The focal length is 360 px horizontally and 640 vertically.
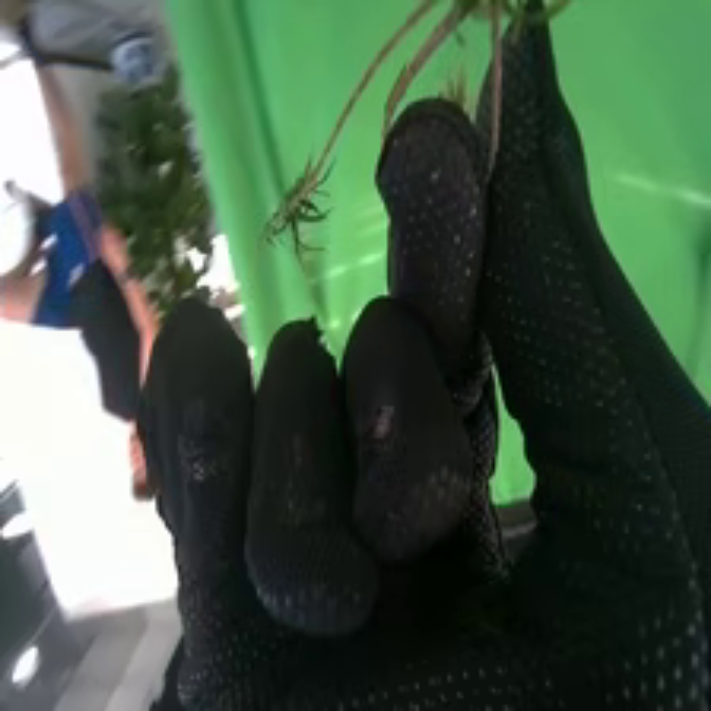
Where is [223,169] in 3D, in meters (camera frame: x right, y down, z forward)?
(-0.472, -0.360, 1.247)

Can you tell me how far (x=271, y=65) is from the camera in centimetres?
116.8

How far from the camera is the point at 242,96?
3.984ft

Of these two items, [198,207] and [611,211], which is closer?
[611,211]

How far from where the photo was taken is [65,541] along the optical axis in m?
2.805

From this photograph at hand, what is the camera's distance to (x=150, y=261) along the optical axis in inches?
106.00

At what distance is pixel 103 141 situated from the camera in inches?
99.45

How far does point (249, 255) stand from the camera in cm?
131.8

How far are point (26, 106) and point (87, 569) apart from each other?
1.956 m

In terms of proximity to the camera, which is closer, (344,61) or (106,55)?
(344,61)

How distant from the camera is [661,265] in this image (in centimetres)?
109.1

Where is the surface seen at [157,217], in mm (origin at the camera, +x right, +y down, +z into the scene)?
(-1488, -563, 2627)

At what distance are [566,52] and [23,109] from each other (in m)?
3.023

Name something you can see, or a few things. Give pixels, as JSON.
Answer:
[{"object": "thin sprig", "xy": [296, 211]}]

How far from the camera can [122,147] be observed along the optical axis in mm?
2533

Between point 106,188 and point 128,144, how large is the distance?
0.257 m

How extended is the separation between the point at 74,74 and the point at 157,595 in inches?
88.66
